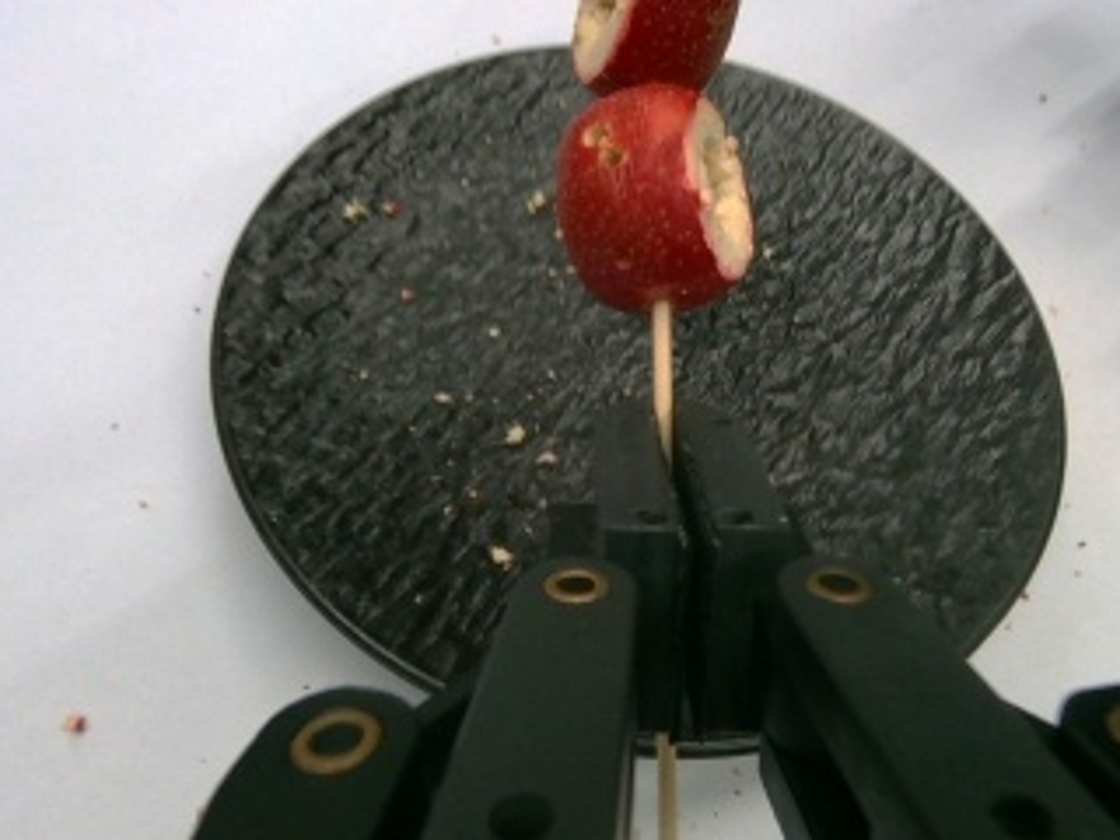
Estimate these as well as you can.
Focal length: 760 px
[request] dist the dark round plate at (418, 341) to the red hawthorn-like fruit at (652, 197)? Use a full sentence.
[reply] From the dark round plate at (418, 341) to the red hawthorn-like fruit at (652, 197) it is 11.3 centimeters.
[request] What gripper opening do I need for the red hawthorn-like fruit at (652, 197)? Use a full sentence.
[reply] For the red hawthorn-like fruit at (652, 197), the width is 2.3 centimeters.
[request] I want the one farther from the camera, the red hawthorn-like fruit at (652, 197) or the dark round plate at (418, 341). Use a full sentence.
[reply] Between the red hawthorn-like fruit at (652, 197) and the dark round plate at (418, 341), the object deeper in the scene is the dark round plate.
